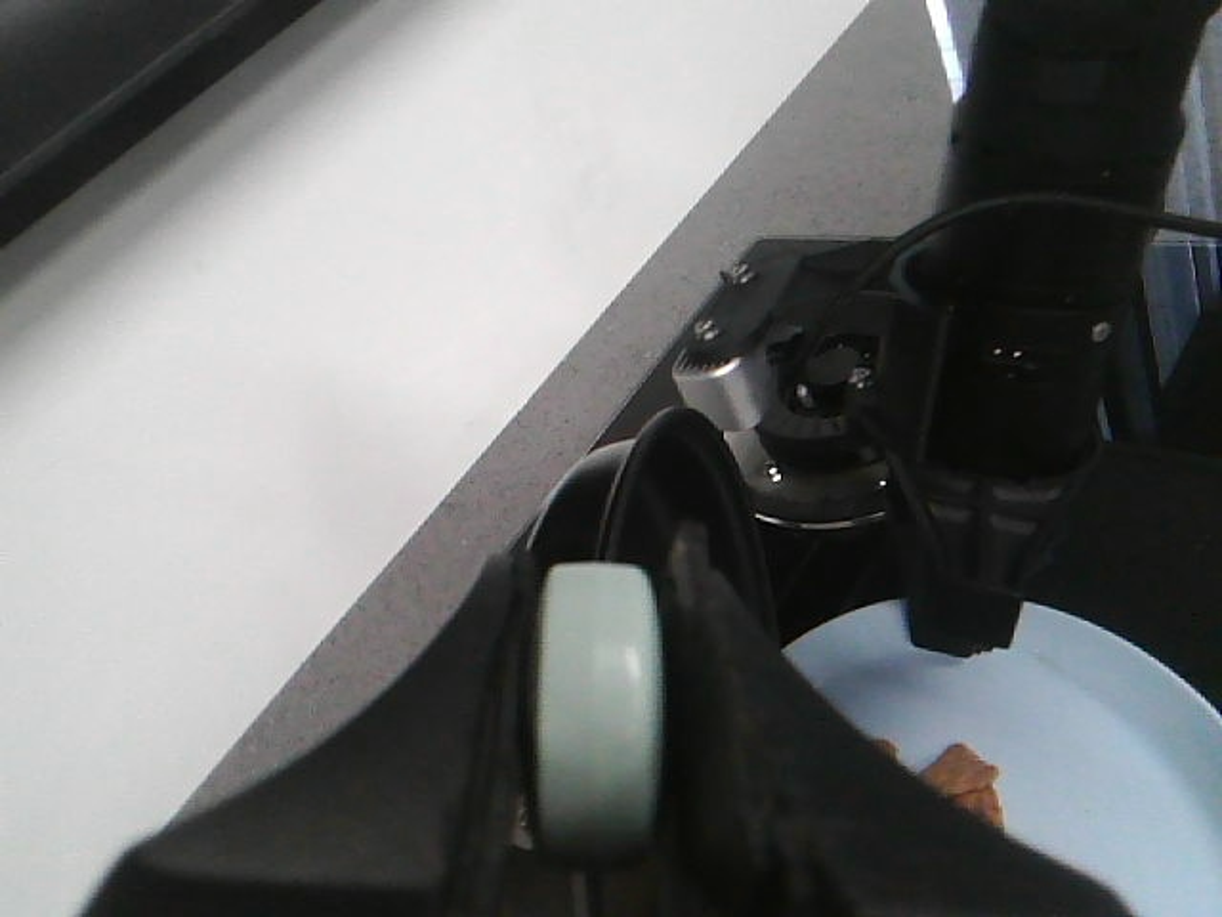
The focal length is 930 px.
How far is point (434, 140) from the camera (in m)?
0.621
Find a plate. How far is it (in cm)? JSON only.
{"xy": [1104, 746], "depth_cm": 31.4}
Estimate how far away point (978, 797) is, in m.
0.322
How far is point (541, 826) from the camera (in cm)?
9.2
